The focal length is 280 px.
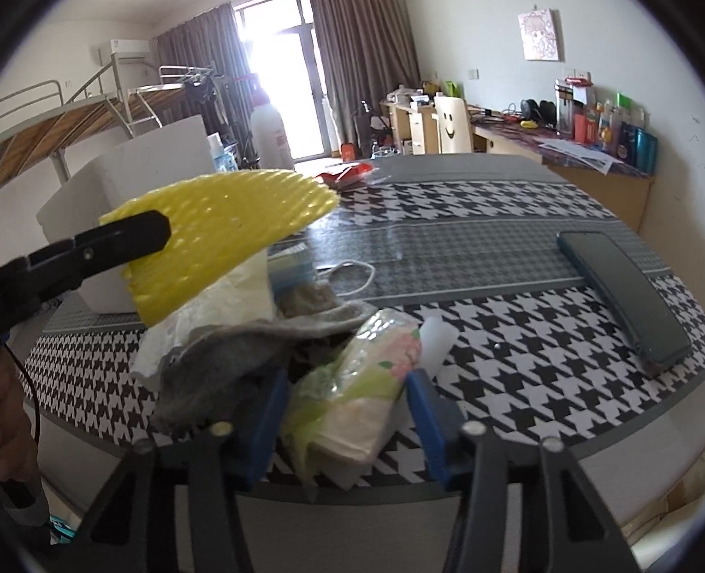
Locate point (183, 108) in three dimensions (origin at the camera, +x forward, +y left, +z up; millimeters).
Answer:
(2770, 2268, 2477)

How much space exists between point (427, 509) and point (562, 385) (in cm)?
9.9

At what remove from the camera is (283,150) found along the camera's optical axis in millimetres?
340

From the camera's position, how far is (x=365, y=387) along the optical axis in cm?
11.0

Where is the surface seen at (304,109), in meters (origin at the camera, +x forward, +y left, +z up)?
(3.154, 0.613, 2.341)

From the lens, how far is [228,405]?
11.9 centimetres

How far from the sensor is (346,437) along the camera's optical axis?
9.2 cm

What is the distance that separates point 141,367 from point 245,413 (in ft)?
0.28

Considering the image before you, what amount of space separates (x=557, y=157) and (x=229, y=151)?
3.41 meters

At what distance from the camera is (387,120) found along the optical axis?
2679mm

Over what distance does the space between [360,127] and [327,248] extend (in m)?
3.13

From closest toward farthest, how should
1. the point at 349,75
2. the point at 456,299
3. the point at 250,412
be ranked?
the point at 250,412
the point at 456,299
the point at 349,75

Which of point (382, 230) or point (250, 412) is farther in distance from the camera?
point (382, 230)

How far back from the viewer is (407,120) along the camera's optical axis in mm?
2191

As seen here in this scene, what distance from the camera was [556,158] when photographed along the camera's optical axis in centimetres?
47.6

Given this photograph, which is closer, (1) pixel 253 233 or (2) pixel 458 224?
(1) pixel 253 233

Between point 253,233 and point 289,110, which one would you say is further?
point 289,110

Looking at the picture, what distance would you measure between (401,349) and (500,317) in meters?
0.08

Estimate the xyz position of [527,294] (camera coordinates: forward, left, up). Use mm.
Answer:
(176, -126, -4)

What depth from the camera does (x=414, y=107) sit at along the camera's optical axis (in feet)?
4.94

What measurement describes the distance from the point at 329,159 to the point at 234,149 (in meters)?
1.24

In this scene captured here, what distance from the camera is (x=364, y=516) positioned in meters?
0.09

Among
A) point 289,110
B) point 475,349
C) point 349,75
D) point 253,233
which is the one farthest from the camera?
point 289,110
